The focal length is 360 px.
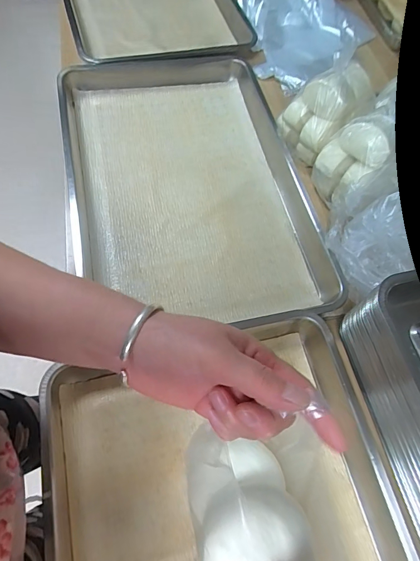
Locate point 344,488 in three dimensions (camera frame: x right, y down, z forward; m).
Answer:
(0.175, 0.271, 0.475)

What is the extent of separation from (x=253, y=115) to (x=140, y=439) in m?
0.645

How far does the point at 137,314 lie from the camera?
0.233m

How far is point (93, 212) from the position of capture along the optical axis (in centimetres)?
61.9

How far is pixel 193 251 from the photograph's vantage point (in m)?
0.614

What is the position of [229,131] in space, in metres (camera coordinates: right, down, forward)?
(0.040, -0.302, 0.742)

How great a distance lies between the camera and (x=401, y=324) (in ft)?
1.525

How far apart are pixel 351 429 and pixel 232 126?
23.62 inches

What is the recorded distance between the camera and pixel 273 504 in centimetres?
32.2

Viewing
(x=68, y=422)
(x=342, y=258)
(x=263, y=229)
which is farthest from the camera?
(x=263, y=229)

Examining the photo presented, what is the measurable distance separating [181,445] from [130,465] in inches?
2.74

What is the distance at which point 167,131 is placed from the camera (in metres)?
0.735

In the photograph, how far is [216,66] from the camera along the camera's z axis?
78.2 cm

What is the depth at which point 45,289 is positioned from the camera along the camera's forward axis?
242 mm

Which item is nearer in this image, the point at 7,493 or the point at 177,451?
the point at 7,493

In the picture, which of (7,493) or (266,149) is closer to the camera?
(7,493)

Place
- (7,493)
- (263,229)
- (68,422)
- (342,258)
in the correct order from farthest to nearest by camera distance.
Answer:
(263,229), (342,258), (68,422), (7,493)

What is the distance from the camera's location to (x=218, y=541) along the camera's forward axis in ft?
1.006

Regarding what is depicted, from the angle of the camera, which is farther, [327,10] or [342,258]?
[327,10]

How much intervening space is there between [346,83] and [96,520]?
73.9 cm

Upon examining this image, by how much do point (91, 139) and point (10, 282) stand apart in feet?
1.739

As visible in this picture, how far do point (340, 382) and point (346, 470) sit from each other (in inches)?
4.73

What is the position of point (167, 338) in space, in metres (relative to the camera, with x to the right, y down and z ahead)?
(-0.026, 0.035, 0.220)
